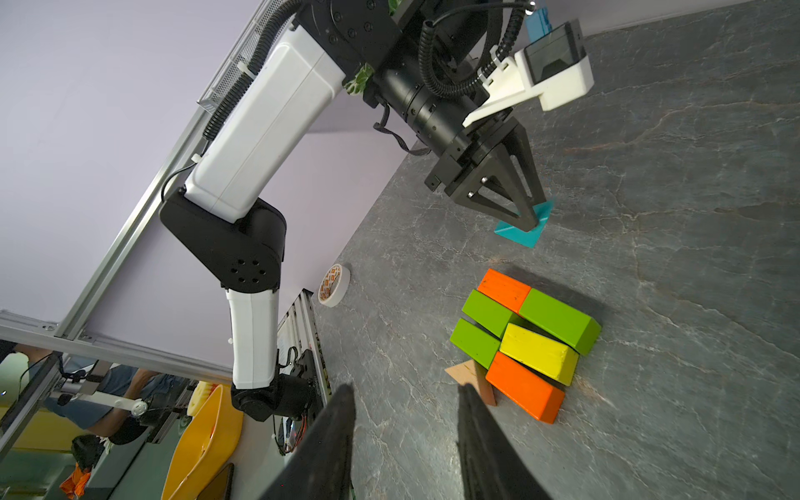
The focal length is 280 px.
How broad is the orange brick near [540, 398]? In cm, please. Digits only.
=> 2.9
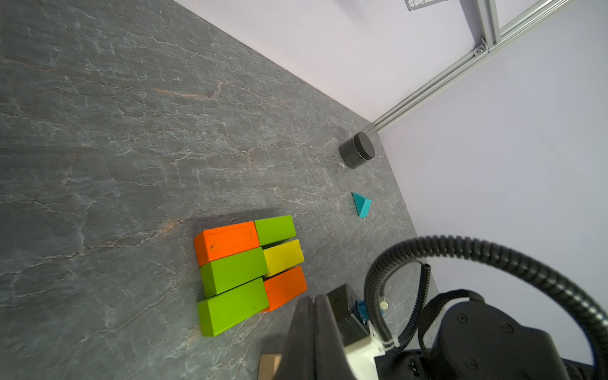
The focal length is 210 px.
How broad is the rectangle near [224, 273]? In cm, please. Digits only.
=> 2.9
